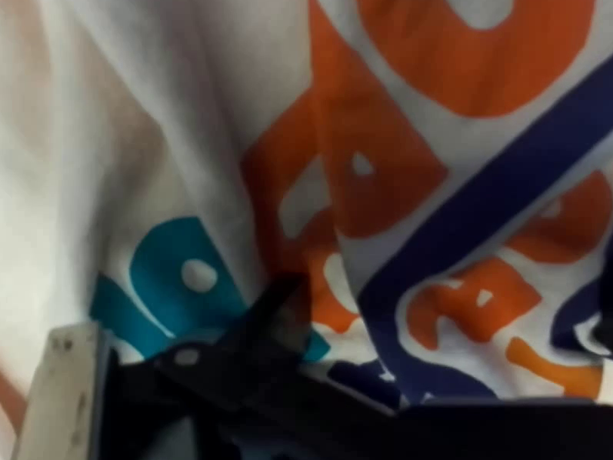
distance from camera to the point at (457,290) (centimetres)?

It's about 15.1 centimetres away.

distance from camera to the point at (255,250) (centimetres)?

It's about 15.2 centimetres away.

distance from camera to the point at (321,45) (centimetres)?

It's about 12.2 centimetres away.

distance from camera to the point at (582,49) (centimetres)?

It's about 11.7 centimetres away.

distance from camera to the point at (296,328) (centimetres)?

It's about 14.5 centimetres away.

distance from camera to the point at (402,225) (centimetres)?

It's about 14.2 centimetres away.

